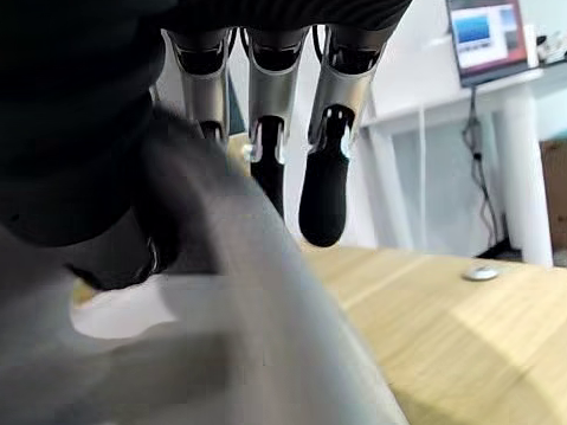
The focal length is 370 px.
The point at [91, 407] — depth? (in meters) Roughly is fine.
0.10 meters
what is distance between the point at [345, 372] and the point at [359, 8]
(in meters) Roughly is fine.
0.07 meters
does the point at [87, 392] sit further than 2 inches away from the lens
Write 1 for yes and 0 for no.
1
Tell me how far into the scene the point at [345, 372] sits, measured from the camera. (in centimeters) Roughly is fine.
7 centimeters
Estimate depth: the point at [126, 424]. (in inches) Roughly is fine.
4 inches
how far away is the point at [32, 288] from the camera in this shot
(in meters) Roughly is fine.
0.11 meters
